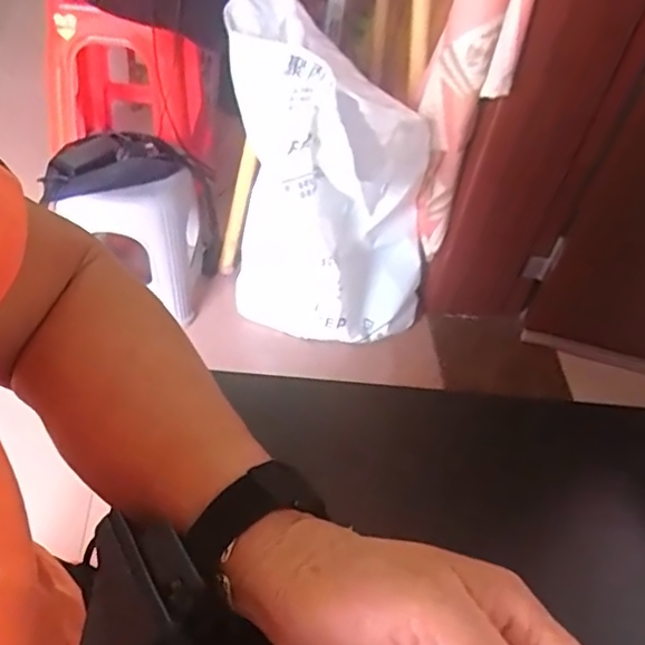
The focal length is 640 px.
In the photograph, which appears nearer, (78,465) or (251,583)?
(251,583)

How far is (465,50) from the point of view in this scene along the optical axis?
1.19m

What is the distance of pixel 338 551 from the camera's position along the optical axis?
21.9 centimetres

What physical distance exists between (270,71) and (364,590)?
108.7 cm

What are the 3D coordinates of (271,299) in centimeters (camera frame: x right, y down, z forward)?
(-12.8, -4.7, 153.8)

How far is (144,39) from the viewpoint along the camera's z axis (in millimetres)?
1469

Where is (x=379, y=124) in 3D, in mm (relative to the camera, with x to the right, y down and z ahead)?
(88, -325, 1156)

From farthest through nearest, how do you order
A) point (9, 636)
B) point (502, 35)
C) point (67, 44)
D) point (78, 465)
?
point (67, 44) → point (502, 35) → point (78, 465) → point (9, 636)

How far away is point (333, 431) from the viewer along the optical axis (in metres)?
0.41

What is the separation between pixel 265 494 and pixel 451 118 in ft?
3.84

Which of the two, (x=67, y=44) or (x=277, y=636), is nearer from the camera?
(x=277, y=636)

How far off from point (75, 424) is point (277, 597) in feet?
0.48

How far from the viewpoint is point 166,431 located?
0.881 ft

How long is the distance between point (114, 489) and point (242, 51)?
3.281 ft

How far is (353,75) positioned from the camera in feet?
4.18

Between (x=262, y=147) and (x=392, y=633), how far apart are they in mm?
1077

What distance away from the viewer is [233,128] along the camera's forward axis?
6.651 feet

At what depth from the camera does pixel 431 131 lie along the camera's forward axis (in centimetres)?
134.0

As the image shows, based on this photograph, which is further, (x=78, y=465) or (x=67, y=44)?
(x=67, y=44)

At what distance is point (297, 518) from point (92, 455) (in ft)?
0.39

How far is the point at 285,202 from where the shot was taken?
4.301 ft

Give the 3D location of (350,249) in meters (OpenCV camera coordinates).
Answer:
(0.055, -0.155, 1.497)

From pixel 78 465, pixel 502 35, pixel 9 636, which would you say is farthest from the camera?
pixel 502 35
